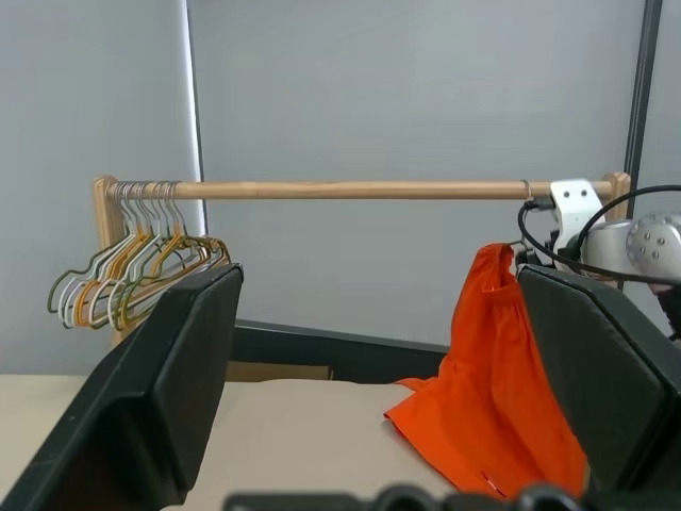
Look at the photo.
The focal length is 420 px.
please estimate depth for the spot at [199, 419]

7.5 centimeters

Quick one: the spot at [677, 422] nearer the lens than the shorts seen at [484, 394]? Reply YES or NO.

YES

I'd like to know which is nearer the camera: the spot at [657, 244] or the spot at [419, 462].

The spot at [657, 244]

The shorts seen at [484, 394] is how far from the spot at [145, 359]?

55.5 centimeters

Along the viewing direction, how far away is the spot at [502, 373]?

51.9 centimeters

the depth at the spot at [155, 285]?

66.8 centimeters

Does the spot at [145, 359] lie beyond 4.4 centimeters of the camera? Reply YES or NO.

YES

